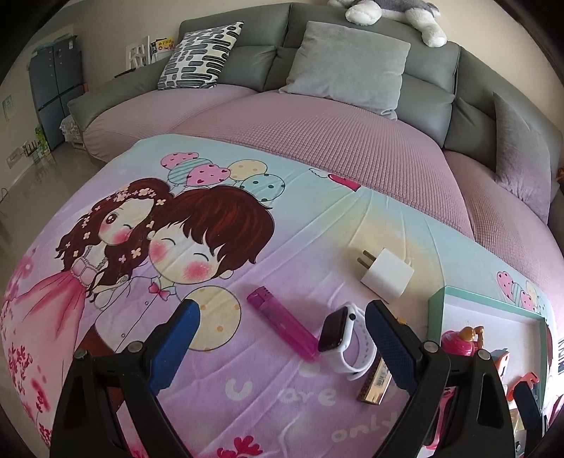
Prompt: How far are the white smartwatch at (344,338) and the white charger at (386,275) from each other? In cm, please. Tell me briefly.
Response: Roughly 8.3cm in a straight line.

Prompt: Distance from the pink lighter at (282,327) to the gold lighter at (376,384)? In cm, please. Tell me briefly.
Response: 9.5cm or so.

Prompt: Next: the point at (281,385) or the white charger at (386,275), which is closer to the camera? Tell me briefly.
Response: Looks like the point at (281,385).

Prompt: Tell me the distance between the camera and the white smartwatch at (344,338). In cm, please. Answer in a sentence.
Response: The white smartwatch at (344,338) sits about 14.0cm away.

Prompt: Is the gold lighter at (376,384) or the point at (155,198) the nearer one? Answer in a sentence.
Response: The gold lighter at (376,384) is nearer.

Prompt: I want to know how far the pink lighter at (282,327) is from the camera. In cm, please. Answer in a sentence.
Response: Its depth is about 17.2cm.

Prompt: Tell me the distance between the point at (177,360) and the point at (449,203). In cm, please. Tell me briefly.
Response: Approximately 47.3cm.

